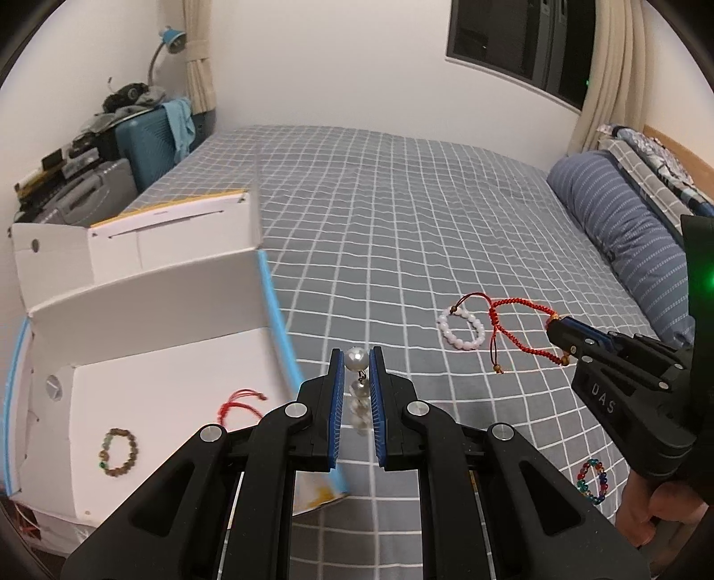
Can you tell me whether the blue case located at (147, 147) or pixel (554, 423) is closer to the camera? Answer in JSON.
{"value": "pixel (554, 423)"}
between the open white box located at (170, 379) and pixel (303, 280) which is further from camera
Answer in JSON.
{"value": "pixel (303, 280)"}
Find the depth of pixel (537, 357). I need it in cm. Answer in JSON.
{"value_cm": 32.6}
For this image, determine the depth of pixel (379, 184). I need it in cm. Answer in JSON.
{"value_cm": 72.3}
Find the difference in distance from the camera, pixel (462, 102) versus pixel (382, 239). I need it in cm. Answer in JSON.
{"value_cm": 34.3}
